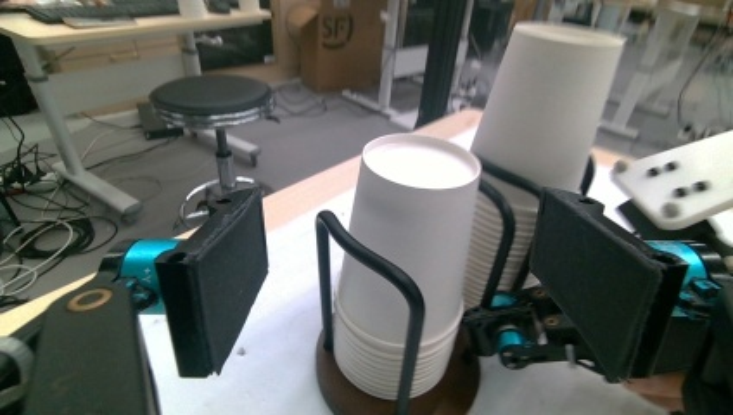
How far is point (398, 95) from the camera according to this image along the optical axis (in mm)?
2569

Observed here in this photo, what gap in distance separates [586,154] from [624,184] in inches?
1.54

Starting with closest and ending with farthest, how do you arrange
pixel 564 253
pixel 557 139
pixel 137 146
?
1. pixel 564 253
2. pixel 557 139
3. pixel 137 146

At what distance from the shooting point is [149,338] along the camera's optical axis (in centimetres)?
25.3

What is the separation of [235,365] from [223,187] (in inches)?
40.77

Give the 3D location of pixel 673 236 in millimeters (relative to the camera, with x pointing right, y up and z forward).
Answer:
(130, -13, 156)

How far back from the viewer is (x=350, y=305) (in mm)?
196

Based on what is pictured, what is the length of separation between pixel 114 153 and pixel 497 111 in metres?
1.96

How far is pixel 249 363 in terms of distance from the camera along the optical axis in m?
0.24

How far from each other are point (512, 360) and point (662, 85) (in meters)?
3.21

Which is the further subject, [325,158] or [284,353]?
[325,158]

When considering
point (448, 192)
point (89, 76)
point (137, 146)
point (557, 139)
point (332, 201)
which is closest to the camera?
point (448, 192)

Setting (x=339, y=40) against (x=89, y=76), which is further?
(x=339, y=40)

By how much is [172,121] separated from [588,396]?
0.98m

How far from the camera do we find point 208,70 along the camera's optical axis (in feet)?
7.73

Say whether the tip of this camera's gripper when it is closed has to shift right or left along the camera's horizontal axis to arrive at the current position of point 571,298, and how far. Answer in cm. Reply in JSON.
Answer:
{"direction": "right", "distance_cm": 3.7}

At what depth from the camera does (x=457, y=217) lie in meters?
0.16

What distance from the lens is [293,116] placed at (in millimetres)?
2219

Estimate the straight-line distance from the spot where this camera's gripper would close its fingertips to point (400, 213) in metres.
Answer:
0.04

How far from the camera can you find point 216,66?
93.92 inches

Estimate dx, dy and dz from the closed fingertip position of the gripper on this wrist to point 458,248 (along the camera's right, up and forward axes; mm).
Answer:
(32, -13, 60)

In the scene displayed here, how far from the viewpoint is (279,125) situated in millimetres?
2091

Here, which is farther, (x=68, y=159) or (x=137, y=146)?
(x=137, y=146)

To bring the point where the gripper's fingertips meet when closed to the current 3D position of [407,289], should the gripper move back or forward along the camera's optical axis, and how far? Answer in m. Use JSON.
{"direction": "forward", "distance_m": 0.028}

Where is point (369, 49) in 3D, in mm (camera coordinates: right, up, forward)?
(26, 1063, 2542)

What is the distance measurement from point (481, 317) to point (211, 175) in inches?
62.88

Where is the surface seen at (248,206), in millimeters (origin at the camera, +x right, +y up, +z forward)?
(-28, 0, 89)
